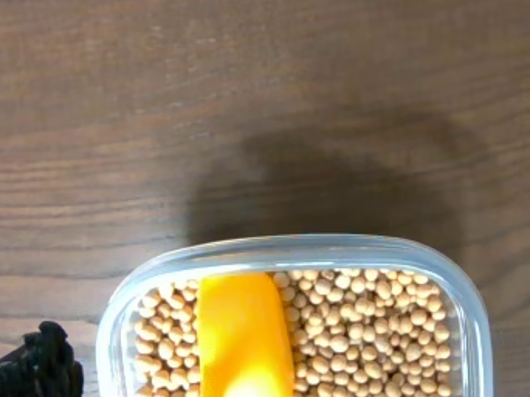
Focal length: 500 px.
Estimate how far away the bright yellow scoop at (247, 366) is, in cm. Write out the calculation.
Real size ~ 3.6 cm
Opposite edges: (201, 365), (291, 367)
Size in the image = sqrt((291 - 201)**2 + (367 - 365)**2) = 90 px
Depth = focal length * real size / size in the image = 500 * 3.6 / 90 = 20.0 cm
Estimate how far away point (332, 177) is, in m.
0.27
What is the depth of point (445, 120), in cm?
25.9
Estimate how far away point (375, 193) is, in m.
0.27
